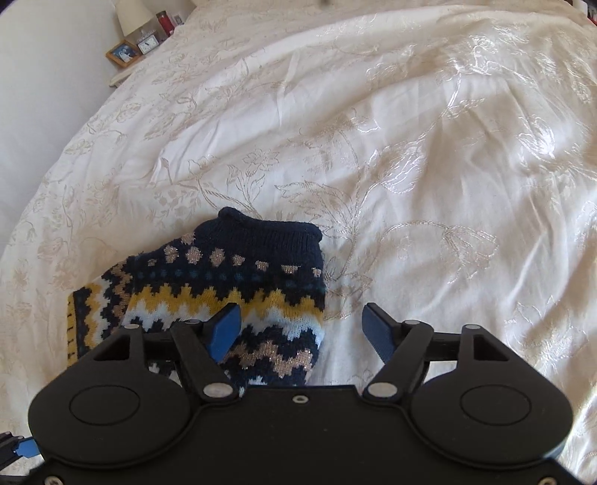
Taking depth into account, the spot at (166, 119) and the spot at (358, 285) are 39.0 centimeters apart.
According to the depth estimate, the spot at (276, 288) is 16.0 centimeters from the camera.
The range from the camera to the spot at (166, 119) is 37.0 centimeters.
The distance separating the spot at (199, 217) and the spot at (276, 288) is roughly 10.7 centimeters.
